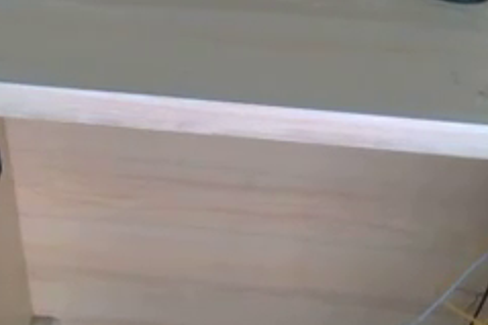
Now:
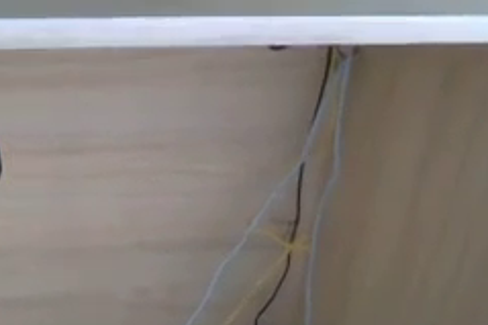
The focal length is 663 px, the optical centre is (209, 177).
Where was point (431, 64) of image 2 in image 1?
out of view
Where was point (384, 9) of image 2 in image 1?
out of view
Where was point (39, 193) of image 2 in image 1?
[216, 227]
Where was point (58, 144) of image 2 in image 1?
[245, 181]
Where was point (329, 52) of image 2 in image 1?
out of view
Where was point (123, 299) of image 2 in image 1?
out of view
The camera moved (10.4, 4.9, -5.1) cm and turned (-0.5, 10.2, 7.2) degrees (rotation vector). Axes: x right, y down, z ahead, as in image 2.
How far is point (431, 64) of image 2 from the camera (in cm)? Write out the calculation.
Match in image 1: out of view, so can't triangulate
Estimated depth ≈ 68.7 cm
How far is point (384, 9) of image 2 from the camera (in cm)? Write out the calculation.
Match in image 1: out of view, so can't triangulate
Estimated depth ≈ 37.8 cm
